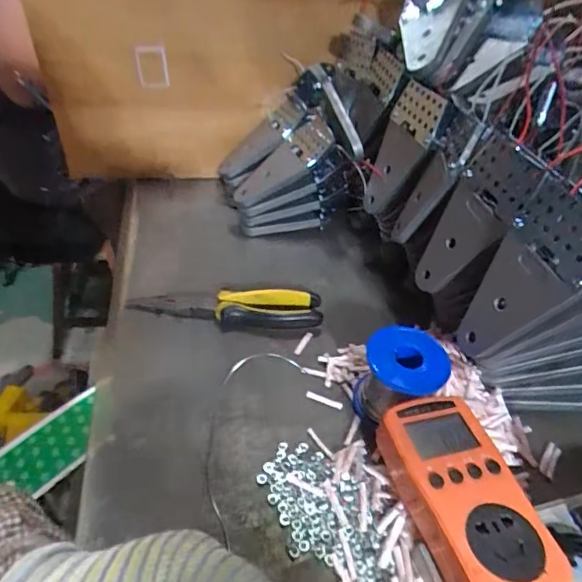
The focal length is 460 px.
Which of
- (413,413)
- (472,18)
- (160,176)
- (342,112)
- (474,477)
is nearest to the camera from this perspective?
(474,477)

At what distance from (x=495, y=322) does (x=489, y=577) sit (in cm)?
15.9

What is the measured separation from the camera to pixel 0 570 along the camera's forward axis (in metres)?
0.198

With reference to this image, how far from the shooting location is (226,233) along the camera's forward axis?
0.586 m

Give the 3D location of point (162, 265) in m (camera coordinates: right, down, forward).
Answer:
(-0.181, -0.036, 0.643)

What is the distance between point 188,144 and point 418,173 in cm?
35.5

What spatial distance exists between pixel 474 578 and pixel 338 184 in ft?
1.366

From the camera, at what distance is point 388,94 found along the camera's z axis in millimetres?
469

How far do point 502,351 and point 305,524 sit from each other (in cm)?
18.6

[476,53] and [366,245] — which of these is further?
[366,245]

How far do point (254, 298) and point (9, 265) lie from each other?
1.685 m

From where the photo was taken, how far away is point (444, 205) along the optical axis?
0.385 m

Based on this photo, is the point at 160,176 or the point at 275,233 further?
the point at 160,176

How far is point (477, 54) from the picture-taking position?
1.336 feet

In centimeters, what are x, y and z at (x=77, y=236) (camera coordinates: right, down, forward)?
(-53.0, -13.5, 113.2)

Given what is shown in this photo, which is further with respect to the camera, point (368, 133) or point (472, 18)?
point (368, 133)

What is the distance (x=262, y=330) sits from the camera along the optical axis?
1.451 feet

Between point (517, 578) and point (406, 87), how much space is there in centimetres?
38.7

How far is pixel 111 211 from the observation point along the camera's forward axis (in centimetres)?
103.9

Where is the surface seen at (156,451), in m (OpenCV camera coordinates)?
(-0.101, 0.120, 0.342)

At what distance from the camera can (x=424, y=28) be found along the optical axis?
0.411m

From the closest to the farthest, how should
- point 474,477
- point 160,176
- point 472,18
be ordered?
point 474,477
point 472,18
point 160,176

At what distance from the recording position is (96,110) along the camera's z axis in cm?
58.5
